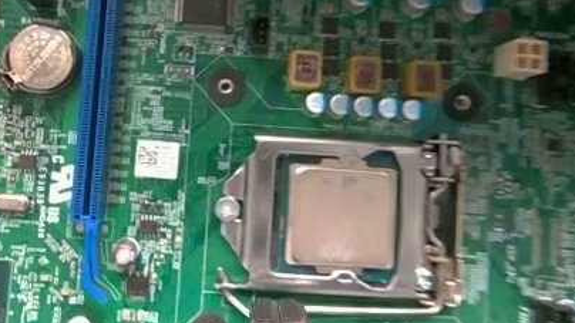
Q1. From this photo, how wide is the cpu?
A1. 3.2 cm.

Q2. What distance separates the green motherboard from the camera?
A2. 17.6 cm.

